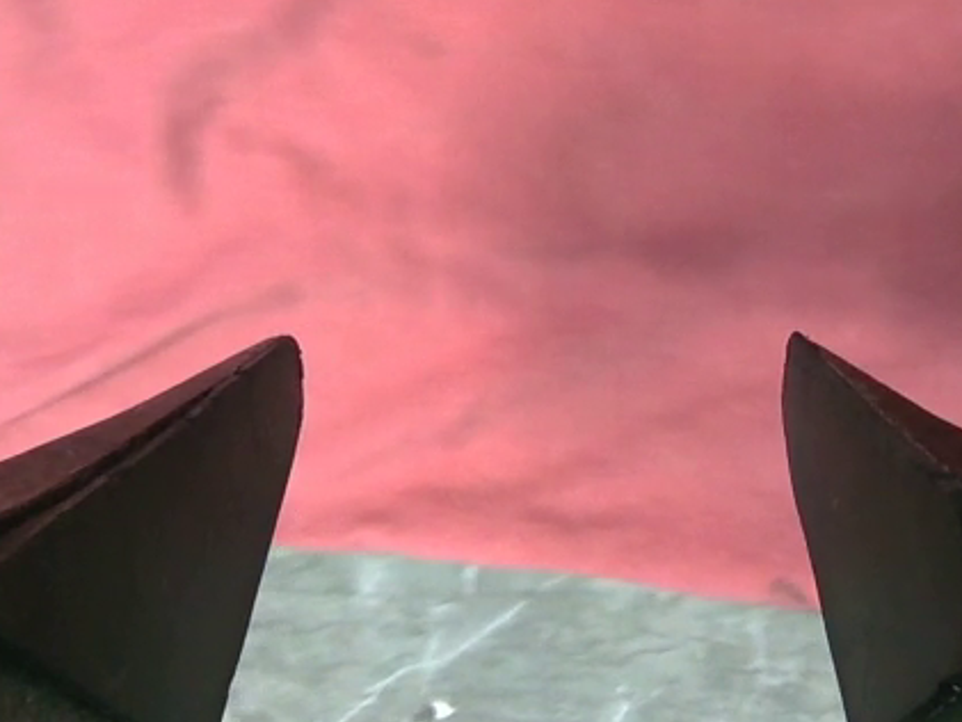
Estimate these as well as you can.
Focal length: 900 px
Ignoring left-right and up-down, how far ahead of the fingers along the tool axis is the red cloth located at 528,58?
Options: 85 mm | 54 mm
54 mm
Does the hand's line of travel pass the red cloth located at 528,58 at a distance of 9 mm or less?
Options: No | Yes
No
